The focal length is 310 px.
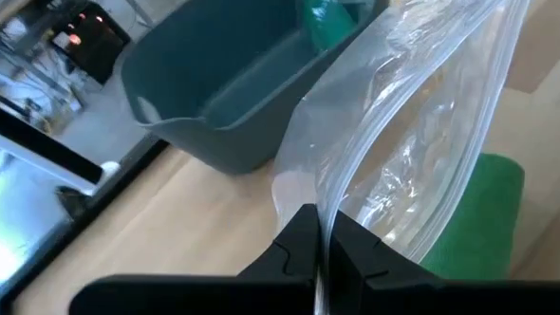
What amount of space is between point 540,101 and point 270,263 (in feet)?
0.955

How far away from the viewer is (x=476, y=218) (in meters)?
0.194

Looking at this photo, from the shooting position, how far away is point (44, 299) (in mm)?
373

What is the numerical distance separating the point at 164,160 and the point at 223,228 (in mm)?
158

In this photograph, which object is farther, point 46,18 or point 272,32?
point 46,18

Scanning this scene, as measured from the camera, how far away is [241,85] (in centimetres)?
42.1

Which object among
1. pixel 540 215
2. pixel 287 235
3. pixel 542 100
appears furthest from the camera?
pixel 542 100

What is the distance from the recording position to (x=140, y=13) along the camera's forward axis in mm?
3152

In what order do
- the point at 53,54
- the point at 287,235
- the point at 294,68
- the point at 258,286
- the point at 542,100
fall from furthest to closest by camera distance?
the point at 53,54, the point at 294,68, the point at 542,100, the point at 287,235, the point at 258,286

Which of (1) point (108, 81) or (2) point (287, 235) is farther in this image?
(1) point (108, 81)

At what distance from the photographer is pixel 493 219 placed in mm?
191

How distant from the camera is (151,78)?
362 millimetres

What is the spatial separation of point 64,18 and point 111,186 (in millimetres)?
2995

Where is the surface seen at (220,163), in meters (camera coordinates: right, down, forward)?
(-0.059, 0.006, 0.307)

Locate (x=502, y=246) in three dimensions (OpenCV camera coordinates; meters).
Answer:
(0.139, 0.056, 0.188)

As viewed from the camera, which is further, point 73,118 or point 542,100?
point 73,118

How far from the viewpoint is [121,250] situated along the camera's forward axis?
0.362 metres

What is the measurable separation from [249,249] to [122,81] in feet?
0.707

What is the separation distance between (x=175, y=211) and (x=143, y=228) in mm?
46

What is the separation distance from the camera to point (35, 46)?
2.679m

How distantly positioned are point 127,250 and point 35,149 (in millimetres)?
1626

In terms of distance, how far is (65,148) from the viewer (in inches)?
67.35

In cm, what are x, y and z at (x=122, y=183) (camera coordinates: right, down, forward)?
(-21.4, 3.6, 41.9)
